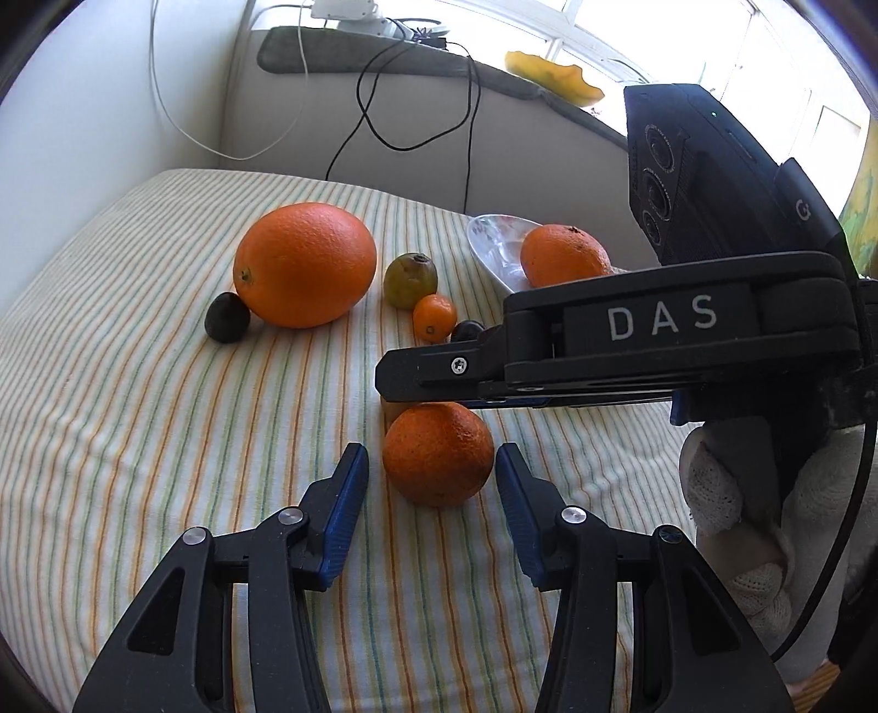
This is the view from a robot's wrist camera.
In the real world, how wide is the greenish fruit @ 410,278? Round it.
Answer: 0.03 m or so.
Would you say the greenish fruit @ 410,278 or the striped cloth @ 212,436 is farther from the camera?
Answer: The greenish fruit is the more distant one.
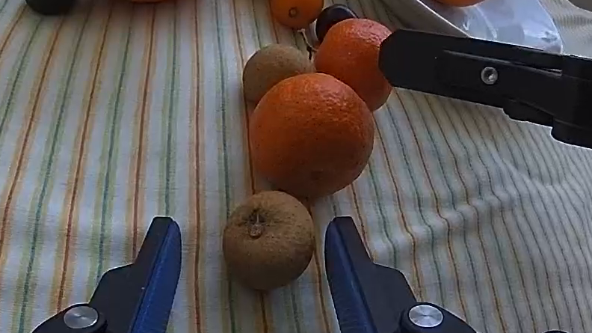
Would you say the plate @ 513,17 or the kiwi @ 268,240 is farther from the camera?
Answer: The plate is the more distant one.
